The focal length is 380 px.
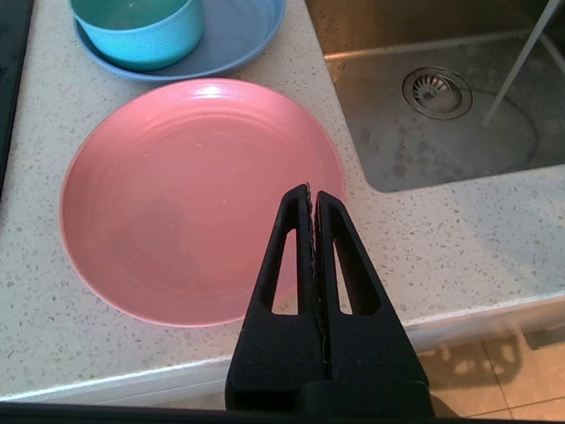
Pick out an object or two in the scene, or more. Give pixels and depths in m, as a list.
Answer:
- grey-blue plate (240,40): 0.379 m
- teal bowl (140,36): 0.312 m
- pink plate (176,199): 0.298 m

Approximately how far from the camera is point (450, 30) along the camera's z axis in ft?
2.284

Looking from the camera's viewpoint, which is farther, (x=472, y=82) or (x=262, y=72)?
(x=472, y=82)

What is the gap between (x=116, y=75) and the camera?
0.355 metres

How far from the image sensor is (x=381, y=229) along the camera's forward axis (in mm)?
298

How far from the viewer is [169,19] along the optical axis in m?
0.317

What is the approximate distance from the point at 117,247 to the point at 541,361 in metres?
1.028

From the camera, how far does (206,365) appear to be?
9.82 inches

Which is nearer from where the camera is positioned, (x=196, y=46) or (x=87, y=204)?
(x=87, y=204)

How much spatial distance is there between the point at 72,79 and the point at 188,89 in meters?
0.125

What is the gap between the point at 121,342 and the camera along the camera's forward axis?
0.251 m

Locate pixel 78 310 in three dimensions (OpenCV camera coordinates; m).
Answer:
(-0.142, 0.068, 0.260)

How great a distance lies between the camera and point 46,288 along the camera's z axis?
26.6 cm

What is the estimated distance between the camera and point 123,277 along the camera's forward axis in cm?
26.1

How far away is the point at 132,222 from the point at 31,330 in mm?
99

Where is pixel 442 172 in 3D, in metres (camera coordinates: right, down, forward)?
(0.244, -0.060, 0.592)

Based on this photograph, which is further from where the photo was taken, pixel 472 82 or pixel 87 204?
pixel 472 82

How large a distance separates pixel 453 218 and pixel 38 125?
0.360 meters
